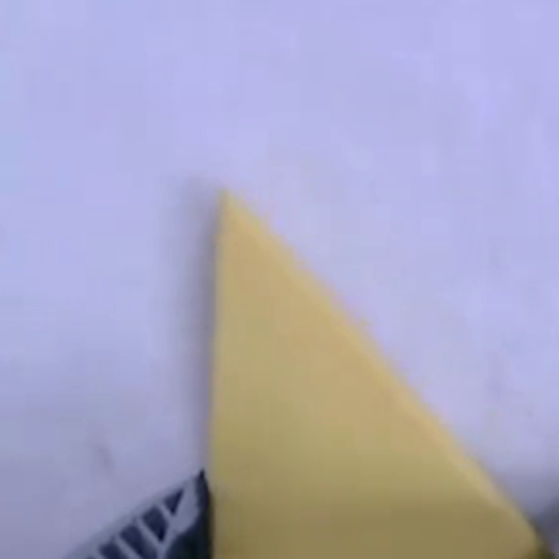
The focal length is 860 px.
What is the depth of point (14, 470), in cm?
12.3
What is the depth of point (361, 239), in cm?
10.9
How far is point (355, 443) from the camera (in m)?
0.113
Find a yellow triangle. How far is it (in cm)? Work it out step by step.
Pixel: (372, 552)
Edge pixels: (213, 507), (517, 512)
Span in pixels = √((517 - 213)² + (512 - 507)²) = 304 px
Physical span ≈ 4.1 cm
Depth = focal length × physical span / span in pixels = 860 × 4.1 / 304 = 11.6 cm
